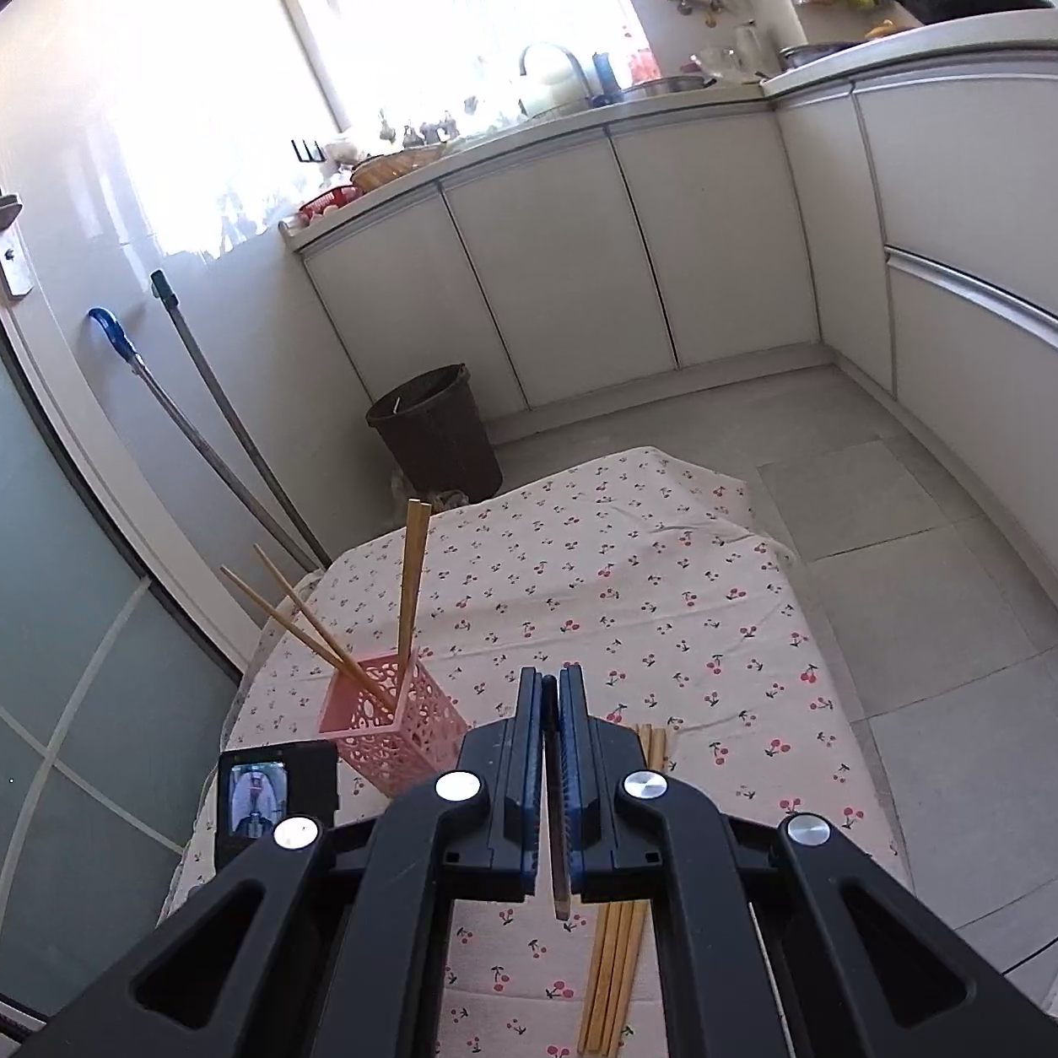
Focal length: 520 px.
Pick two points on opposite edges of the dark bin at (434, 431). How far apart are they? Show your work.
Real size ≈ 22.0 cm
Edges: (393, 456), (484, 426)
Size in pixels = √((484 - 393)² + (456 - 426)²) = 96 px
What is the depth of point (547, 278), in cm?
110.7
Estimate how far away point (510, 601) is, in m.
0.515
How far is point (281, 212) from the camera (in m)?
0.983
